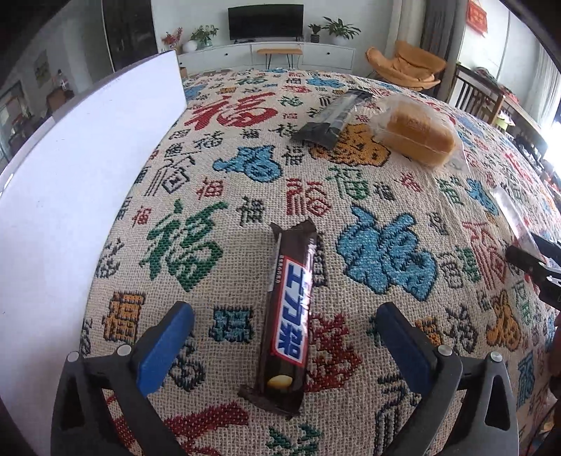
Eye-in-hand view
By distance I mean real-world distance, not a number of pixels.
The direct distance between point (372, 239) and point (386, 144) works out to 12.6 centimeters.
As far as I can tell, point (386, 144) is 19.3 centimeters from the camera.
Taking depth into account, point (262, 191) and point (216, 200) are 3.5 centimeters apart.
